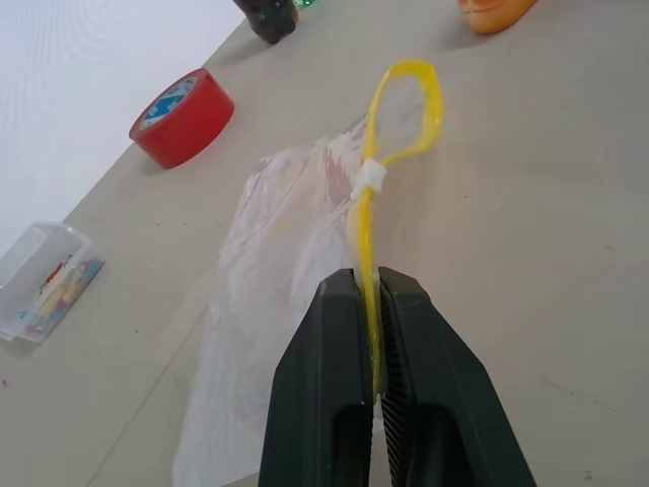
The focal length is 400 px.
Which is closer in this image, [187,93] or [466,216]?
[466,216]

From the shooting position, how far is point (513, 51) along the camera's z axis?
23.3 cm

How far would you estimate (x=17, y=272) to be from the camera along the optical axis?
0.381m

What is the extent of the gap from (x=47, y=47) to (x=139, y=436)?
0.590m

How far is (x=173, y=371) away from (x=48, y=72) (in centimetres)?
54.6

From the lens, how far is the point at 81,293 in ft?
1.204

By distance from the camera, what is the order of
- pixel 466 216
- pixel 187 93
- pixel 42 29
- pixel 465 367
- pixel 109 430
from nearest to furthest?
1. pixel 465 367
2. pixel 466 216
3. pixel 109 430
4. pixel 187 93
5. pixel 42 29

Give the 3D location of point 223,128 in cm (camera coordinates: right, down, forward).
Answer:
(-11.0, -12.7, 43.2)

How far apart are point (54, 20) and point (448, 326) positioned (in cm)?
70.4

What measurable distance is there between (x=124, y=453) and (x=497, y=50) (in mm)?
315

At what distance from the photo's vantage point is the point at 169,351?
240 millimetres

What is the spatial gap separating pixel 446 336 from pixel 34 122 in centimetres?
67.4

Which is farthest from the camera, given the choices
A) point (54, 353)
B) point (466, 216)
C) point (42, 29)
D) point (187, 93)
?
point (42, 29)

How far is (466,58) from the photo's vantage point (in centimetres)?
25.5

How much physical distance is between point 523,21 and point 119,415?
0.342 metres

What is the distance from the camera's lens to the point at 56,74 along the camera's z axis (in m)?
0.560

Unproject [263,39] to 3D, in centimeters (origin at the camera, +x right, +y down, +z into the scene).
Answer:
(-8.2, -27.2, 52.2)

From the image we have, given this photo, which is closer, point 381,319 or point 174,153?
point 381,319

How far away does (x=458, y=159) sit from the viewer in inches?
7.83

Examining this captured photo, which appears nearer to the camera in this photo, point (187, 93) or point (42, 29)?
point (187, 93)

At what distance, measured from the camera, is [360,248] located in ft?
0.303

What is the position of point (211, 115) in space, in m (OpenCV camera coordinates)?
(-0.123, -0.140, 0.428)

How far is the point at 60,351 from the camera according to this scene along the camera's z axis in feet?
1.054
